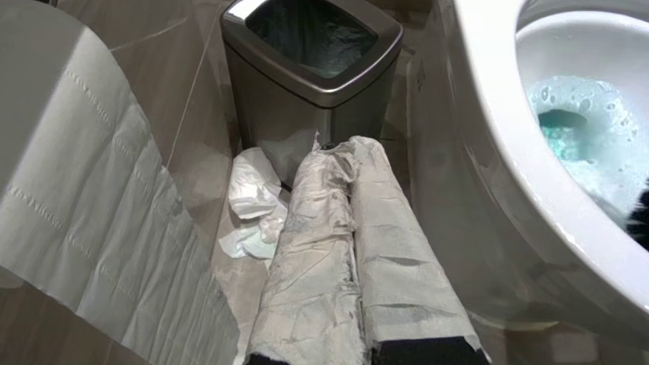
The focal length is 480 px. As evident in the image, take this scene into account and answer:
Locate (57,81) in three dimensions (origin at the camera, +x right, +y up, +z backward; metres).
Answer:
(-0.098, 0.037, -0.170)

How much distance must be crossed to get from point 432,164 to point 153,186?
57.3 centimetres

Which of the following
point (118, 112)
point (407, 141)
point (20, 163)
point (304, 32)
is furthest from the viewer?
point (407, 141)

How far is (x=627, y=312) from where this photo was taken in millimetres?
351

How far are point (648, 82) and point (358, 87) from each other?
1.107 ft

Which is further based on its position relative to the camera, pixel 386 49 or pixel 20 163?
pixel 386 49

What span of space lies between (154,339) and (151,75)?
0.27m

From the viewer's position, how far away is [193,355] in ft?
1.34

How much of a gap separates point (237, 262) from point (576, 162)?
0.50 metres

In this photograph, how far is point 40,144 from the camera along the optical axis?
162 mm

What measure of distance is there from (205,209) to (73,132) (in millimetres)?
547

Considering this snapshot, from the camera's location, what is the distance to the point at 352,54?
66.8 cm

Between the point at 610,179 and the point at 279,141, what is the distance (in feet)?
1.44

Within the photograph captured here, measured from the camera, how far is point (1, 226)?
0.481 feet

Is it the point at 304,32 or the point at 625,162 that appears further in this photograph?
the point at 304,32

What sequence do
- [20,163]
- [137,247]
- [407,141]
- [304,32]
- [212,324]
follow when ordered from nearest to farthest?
[20,163] < [137,247] < [212,324] < [304,32] < [407,141]

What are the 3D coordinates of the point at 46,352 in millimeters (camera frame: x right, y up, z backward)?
(-196, -120, -327)

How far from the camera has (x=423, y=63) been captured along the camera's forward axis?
84.6 centimetres

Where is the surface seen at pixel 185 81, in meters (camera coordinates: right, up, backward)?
(-0.168, 0.122, -0.573)

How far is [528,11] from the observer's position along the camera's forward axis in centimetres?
52.1

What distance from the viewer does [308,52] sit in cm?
71.9

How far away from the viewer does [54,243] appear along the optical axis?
0.570 feet

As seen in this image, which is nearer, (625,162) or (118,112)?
(118,112)
